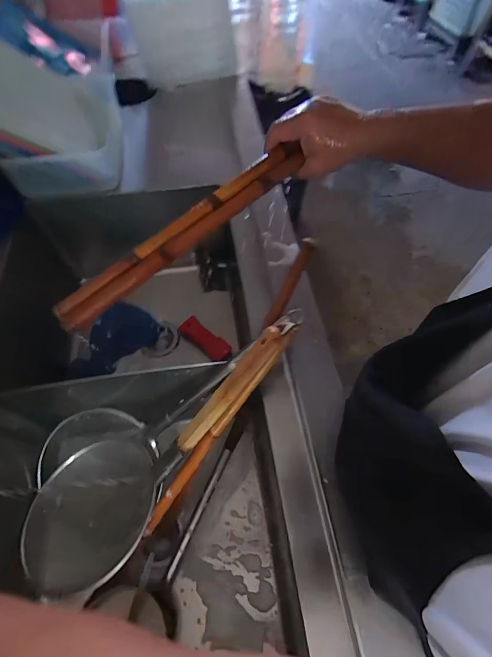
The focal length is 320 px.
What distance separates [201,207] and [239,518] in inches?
24.77

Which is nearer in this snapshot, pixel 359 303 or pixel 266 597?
pixel 266 597

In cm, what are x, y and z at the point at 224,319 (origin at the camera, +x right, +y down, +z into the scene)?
(-6.0, -2.4, 87.3)

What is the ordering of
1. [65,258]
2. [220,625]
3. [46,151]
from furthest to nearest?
[65,258], [46,151], [220,625]

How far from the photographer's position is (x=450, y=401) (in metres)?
0.236

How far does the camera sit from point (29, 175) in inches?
27.53

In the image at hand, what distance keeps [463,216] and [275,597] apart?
6.114 feet

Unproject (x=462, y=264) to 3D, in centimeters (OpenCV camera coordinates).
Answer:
(115.7, -34.0, 170.5)

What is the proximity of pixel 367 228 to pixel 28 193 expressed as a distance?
1.420 metres

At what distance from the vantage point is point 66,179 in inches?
28.37

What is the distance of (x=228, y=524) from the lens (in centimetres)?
68.2

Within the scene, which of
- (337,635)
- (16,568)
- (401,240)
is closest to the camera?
(337,635)

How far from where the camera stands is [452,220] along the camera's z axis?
1.655 metres

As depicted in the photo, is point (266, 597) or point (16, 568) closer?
point (16, 568)

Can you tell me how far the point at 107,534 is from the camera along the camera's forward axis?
65.4 centimetres

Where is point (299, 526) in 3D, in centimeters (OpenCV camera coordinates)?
(13.4, 49.4, 79.5)

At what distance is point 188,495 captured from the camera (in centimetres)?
69.7

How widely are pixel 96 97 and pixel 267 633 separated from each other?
1313 millimetres

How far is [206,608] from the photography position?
24.59 inches

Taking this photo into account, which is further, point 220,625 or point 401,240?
point 401,240

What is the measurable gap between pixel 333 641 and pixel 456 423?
0.424 metres

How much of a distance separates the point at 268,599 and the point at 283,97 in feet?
5.191

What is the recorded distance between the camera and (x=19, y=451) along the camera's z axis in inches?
26.77
